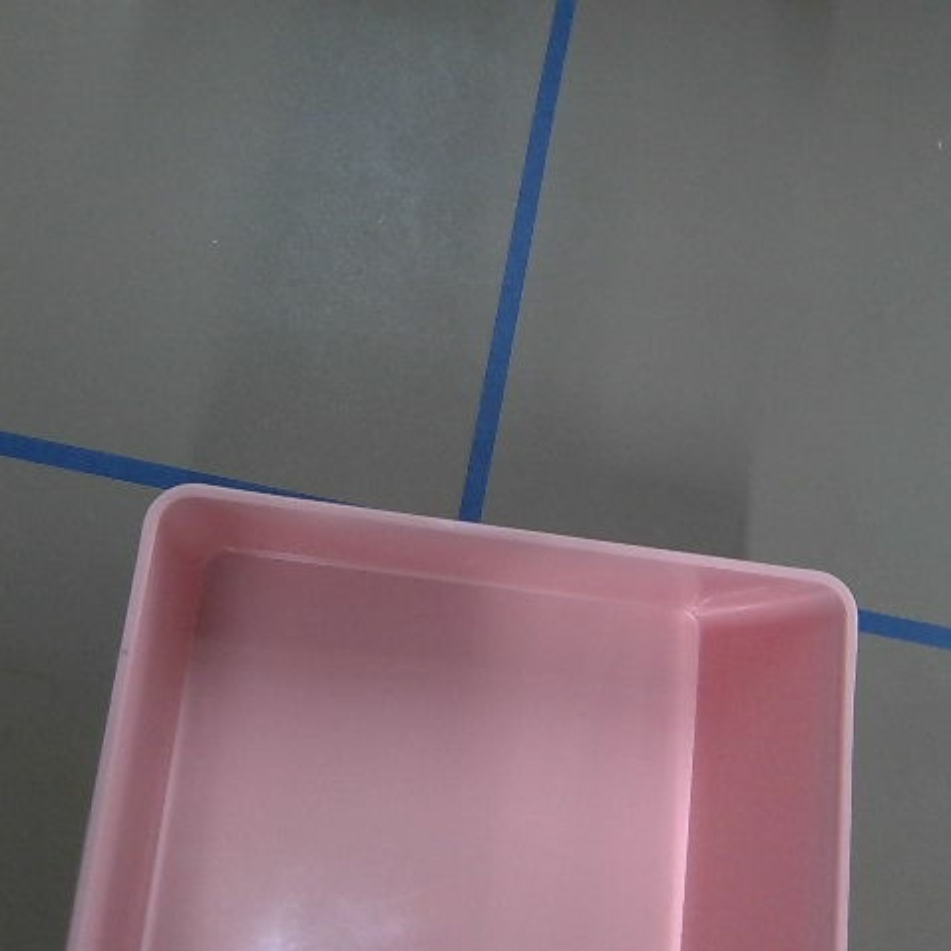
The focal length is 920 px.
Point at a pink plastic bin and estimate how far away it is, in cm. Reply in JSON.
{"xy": [400, 735], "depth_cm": 38.9}
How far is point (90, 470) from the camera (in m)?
0.391
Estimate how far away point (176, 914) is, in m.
0.365
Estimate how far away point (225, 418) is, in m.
0.403
